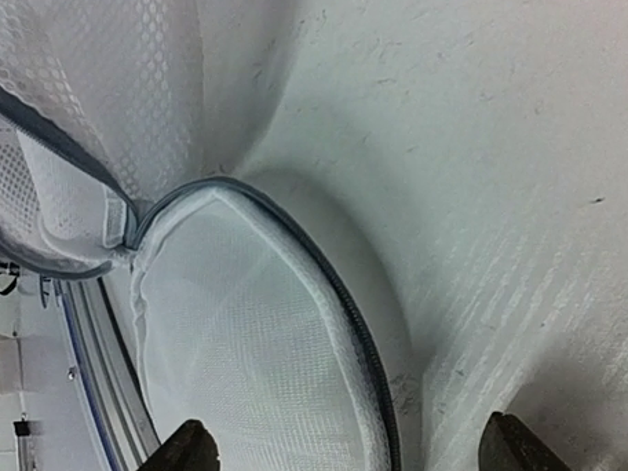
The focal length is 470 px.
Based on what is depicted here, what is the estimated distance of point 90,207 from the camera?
0.522 ft

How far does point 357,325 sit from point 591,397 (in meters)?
0.060

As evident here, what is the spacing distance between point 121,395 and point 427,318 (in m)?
0.220

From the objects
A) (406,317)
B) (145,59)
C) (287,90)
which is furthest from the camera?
(287,90)

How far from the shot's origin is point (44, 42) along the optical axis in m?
0.124

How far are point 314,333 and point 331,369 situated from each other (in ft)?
0.036

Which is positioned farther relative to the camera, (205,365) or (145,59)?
(205,365)

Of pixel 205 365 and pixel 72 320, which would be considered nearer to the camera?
pixel 205 365

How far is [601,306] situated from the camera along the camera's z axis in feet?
0.267

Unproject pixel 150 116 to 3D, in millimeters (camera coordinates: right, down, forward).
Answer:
(-55, -39, 149)

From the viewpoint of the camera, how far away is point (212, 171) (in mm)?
205

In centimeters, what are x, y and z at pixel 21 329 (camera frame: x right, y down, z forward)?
(-50.8, 16.9, 70.7)

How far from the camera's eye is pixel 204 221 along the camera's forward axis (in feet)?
0.512

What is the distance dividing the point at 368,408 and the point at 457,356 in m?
0.027

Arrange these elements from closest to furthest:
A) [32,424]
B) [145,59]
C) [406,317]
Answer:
[406,317] → [145,59] → [32,424]

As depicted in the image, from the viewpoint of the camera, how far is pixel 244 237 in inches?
5.74

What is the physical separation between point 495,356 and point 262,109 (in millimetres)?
124

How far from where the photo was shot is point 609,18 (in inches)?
3.14

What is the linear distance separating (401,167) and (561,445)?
0.080 metres

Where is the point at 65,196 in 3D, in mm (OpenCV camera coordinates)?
(-89, -13, 153)

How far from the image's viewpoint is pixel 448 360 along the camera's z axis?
0.109m

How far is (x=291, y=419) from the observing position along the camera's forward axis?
0.138 m

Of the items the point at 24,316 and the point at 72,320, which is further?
the point at 24,316
